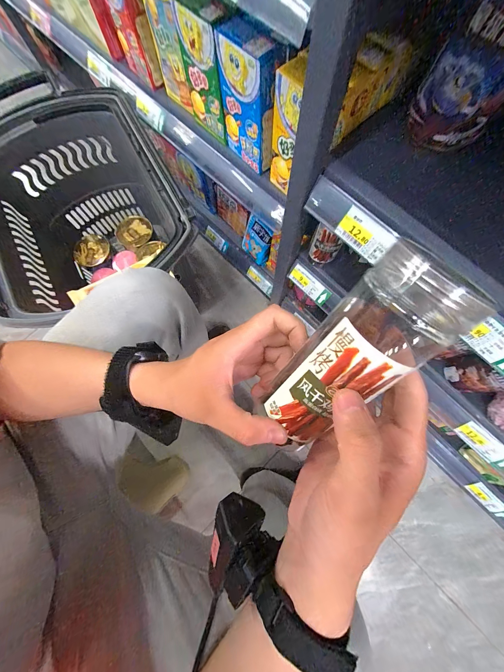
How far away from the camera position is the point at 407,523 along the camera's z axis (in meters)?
0.670

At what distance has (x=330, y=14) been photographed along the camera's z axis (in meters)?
0.188

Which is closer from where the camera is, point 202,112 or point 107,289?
point 107,289

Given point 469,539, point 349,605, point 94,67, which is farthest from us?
point 469,539

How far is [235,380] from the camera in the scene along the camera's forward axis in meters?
0.251

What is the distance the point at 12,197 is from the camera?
61.9 centimetres

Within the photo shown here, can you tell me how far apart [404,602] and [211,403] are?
0.856 m

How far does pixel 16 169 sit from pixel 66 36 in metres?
0.339

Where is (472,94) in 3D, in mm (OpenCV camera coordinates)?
(233, -255, 264)

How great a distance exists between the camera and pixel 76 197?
683 millimetres

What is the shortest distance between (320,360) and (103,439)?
0.339 meters

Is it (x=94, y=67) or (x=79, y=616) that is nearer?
(x=79, y=616)

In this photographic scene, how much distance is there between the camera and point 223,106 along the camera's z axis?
39.0 centimetres

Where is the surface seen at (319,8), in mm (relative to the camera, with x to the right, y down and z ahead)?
(52, -251, 191)

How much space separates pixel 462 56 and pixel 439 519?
906mm

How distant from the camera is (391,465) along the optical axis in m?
0.146

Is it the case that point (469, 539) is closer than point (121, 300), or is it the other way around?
point (121, 300)

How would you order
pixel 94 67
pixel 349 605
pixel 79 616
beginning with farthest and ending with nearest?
1. pixel 94 67
2. pixel 79 616
3. pixel 349 605

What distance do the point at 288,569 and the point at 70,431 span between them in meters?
0.315

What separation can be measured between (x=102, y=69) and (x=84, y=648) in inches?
40.52

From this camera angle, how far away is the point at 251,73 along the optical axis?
313 millimetres

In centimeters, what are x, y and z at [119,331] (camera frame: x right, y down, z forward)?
(-16.3, -0.6, 30.7)

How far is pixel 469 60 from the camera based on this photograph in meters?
0.249
